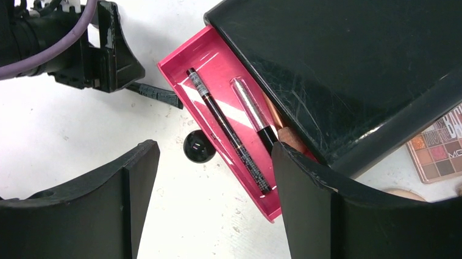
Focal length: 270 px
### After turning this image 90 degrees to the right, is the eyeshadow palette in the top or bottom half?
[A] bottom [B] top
A

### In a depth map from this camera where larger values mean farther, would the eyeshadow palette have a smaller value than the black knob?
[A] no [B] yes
A

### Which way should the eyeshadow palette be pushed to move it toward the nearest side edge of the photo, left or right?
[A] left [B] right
B

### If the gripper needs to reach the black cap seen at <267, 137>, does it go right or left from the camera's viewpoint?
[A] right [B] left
A

